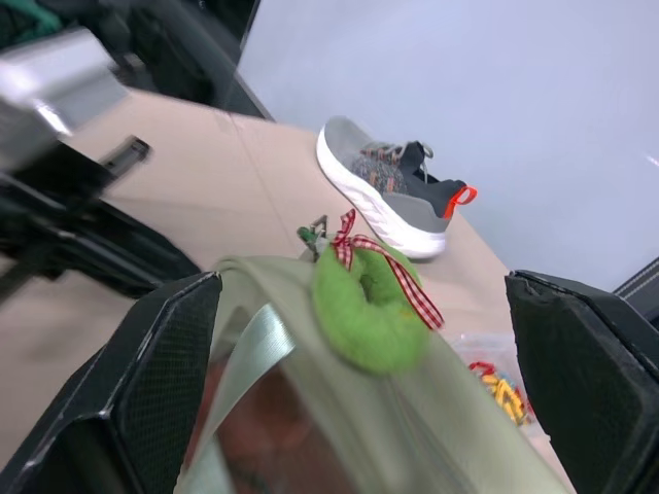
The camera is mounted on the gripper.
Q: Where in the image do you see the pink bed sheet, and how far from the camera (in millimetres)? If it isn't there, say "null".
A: null
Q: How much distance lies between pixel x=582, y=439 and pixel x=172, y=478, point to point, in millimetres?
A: Around 72 mm
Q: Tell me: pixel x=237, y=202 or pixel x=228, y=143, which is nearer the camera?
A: Pixel x=237, y=202
